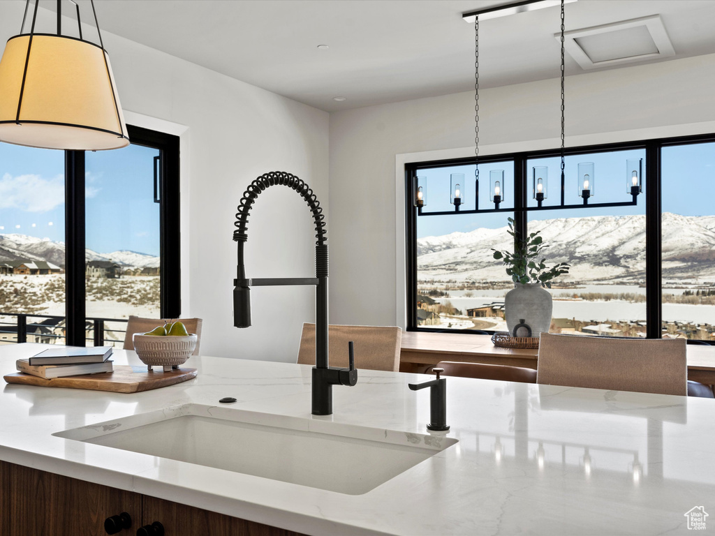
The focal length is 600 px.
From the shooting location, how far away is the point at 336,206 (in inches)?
209

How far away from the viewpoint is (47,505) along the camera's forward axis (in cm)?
102

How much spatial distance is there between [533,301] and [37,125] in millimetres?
2683

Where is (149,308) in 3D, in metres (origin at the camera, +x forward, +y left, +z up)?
(3.88, 1.35, -0.27)

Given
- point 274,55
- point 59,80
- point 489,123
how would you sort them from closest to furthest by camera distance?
point 59,80 < point 274,55 < point 489,123

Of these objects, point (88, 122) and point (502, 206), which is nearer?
point (88, 122)

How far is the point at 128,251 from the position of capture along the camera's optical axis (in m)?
3.75

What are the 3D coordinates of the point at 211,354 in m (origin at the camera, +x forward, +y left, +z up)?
(4.10, 1.00, -0.59)

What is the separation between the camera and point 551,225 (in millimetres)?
4555

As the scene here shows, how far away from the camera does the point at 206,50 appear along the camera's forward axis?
12.3 feet

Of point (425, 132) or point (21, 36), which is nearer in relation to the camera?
point (21, 36)

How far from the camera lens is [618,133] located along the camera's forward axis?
163 inches

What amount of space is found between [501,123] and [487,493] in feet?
13.6

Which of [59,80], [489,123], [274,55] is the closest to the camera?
[59,80]

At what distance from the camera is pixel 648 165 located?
4156 mm

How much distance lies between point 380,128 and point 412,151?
0.38 m

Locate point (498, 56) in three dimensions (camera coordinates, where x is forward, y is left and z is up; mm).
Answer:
(3930, -925, 1389)

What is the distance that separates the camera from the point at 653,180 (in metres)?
4.15

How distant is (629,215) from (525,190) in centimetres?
76

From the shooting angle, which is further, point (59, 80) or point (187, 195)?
point (187, 195)

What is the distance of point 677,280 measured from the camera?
13.6 ft

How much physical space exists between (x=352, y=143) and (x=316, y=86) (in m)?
0.76

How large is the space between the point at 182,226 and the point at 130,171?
467 mm
